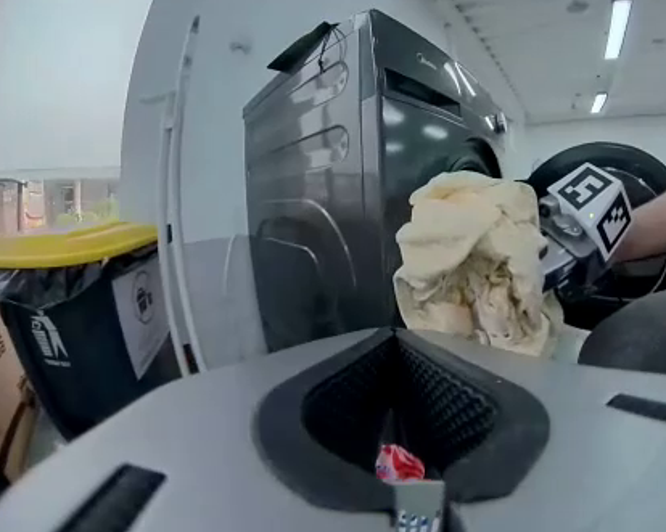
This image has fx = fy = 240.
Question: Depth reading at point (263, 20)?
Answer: 68.8 cm

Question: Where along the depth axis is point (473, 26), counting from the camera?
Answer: 156.2 cm

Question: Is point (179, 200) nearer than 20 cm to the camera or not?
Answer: no

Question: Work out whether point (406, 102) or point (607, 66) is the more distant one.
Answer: point (607, 66)

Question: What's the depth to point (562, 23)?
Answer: 98.0 cm

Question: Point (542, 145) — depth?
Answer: 349.5 cm

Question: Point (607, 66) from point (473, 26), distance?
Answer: 234.0 cm

